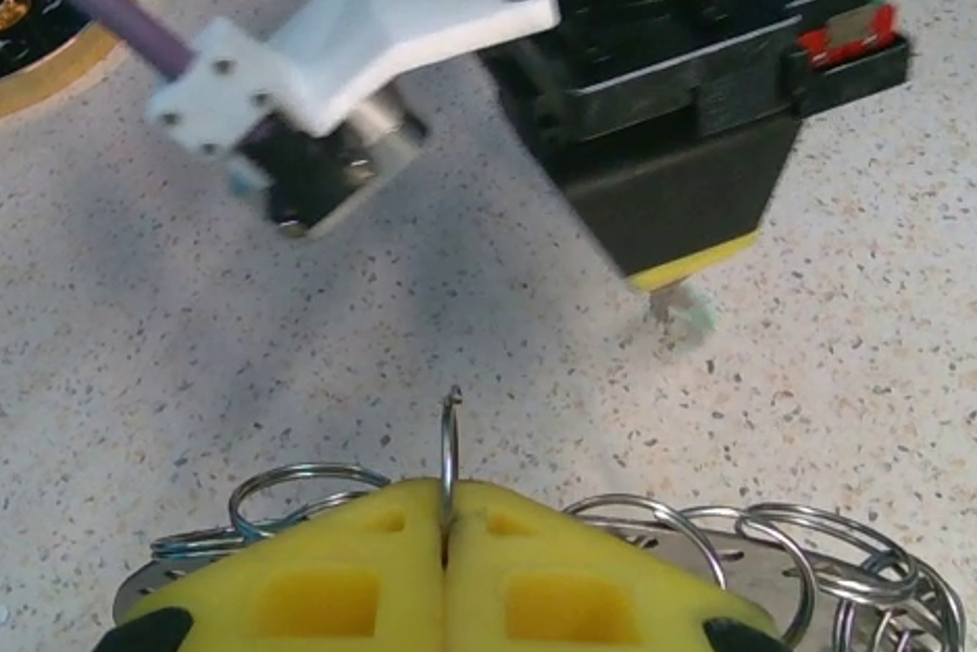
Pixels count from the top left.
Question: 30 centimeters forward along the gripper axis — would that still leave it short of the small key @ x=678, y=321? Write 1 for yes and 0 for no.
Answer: 0

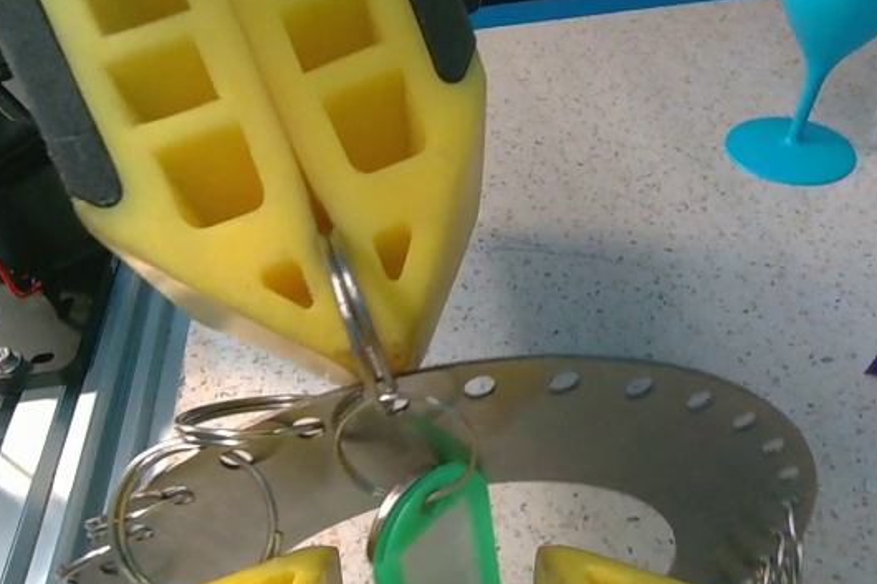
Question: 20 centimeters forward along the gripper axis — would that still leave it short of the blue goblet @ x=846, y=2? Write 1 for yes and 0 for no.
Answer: 1

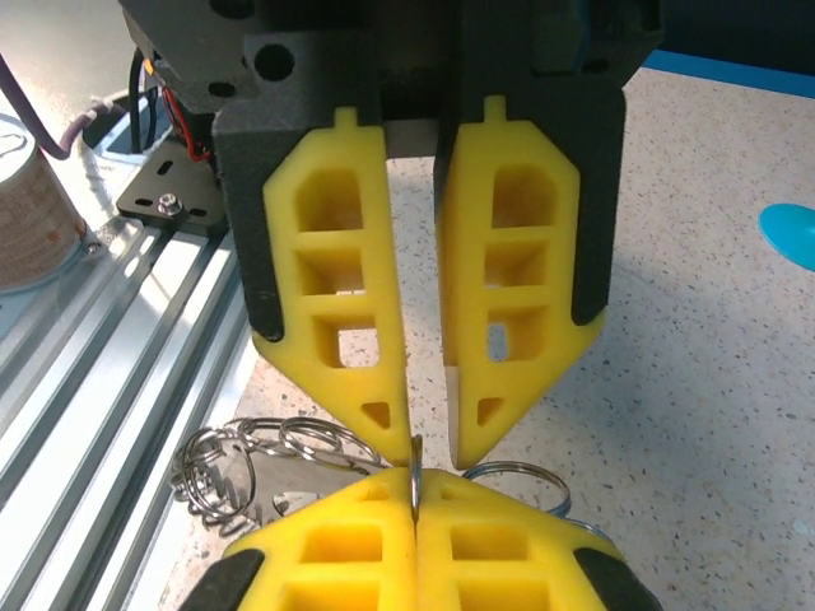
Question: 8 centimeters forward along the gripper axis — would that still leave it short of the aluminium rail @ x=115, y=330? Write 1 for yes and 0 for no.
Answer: 1

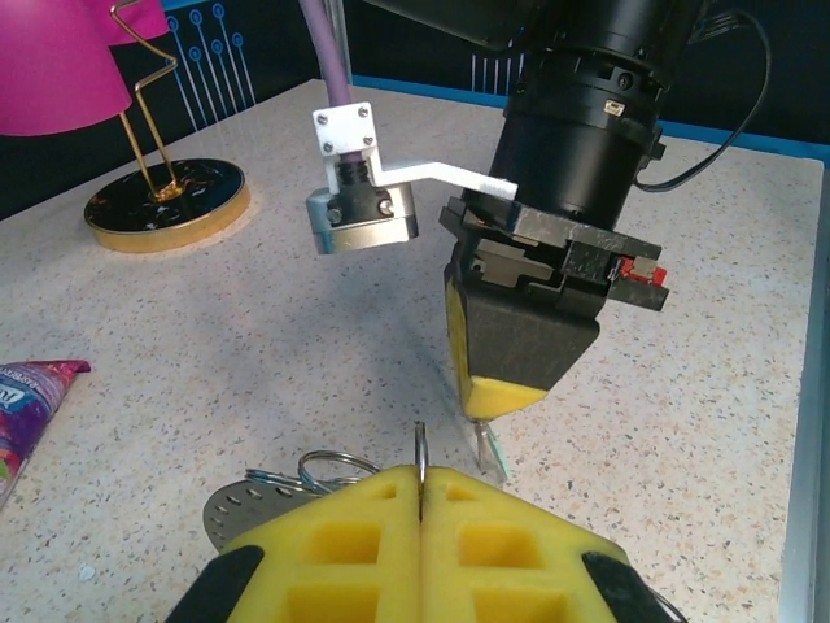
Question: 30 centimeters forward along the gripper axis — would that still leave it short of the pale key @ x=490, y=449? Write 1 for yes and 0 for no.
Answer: 0

